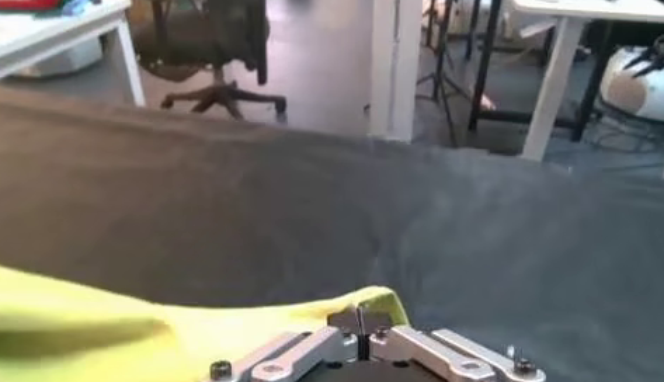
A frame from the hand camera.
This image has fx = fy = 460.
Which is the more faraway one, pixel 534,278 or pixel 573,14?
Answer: Pixel 573,14 is further.
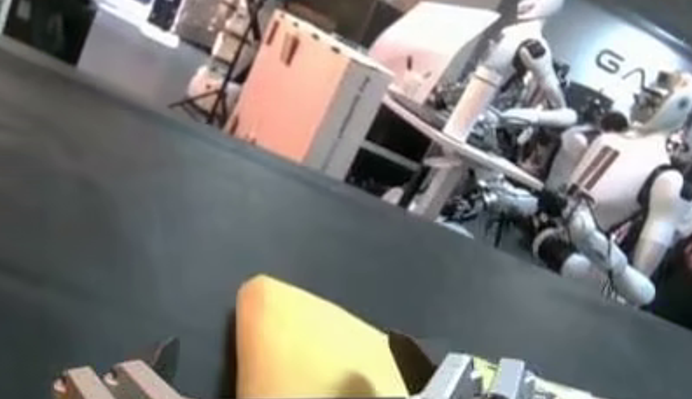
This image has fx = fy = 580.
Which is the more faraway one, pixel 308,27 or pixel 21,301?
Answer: Pixel 308,27 is further.
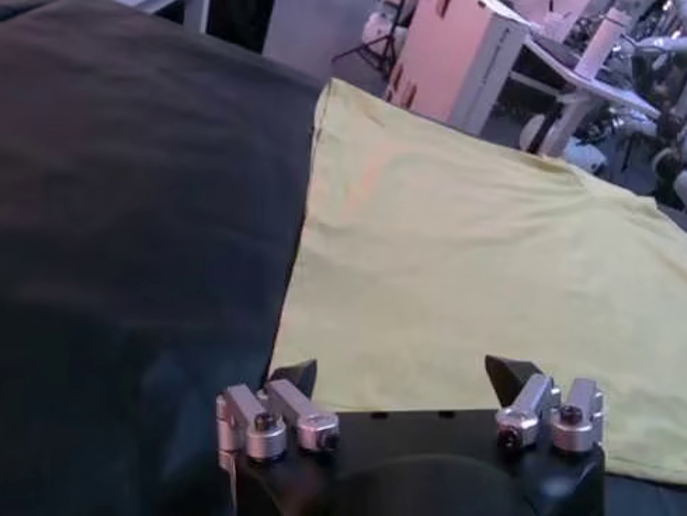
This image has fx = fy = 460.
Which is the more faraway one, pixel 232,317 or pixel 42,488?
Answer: Pixel 232,317 is further.
